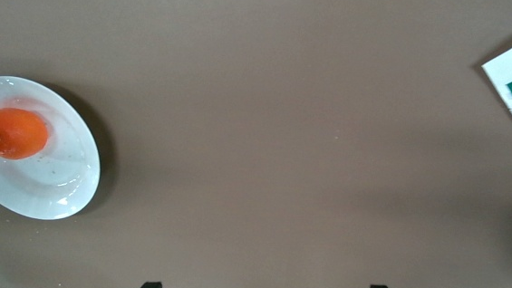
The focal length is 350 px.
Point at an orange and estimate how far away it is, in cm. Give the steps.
Location: (21, 132)
Edge pixels: (24, 110), (24, 158)
Size in the image = 158 - 110 = 48 px
True size ≈ 6.9 cm
Distance from the camera = focal length · true size / size in the image = 350 · 6.9 / 48 = 50.3 cm
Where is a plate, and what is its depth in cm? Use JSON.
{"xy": [64, 181], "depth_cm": 56.3}
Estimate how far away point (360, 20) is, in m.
0.447
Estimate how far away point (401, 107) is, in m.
0.479
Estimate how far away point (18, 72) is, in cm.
51.6
